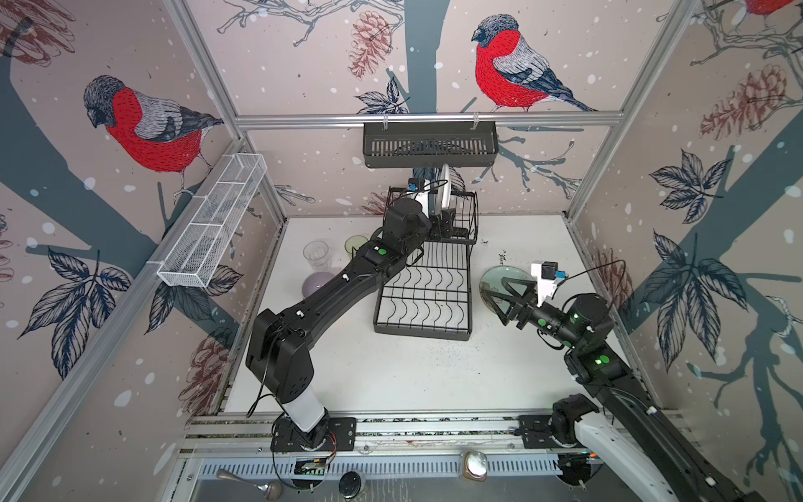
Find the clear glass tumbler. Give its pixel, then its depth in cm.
(316, 253), 108.1 cm
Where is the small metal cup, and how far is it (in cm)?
(476, 469), 61.3 cm
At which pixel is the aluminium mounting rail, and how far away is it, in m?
(377, 432), 0.763 m
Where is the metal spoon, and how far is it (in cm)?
(272, 489), 66.9 cm
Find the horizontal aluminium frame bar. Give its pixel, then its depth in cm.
(370, 118), 93.9 cm
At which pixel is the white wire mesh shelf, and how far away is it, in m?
(198, 249), 0.730 m
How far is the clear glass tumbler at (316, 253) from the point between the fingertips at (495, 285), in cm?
65.4
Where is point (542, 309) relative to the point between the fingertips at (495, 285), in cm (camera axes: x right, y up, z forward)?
7.7, -4.0, -7.4
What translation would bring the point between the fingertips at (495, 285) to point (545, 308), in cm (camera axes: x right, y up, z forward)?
8.4, -3.7, -7.3
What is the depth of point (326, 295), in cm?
50.0
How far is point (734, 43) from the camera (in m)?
0.620
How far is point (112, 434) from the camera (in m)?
0.587
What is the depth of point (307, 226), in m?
1.233
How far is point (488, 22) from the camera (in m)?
0.792
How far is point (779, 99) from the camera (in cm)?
53.8
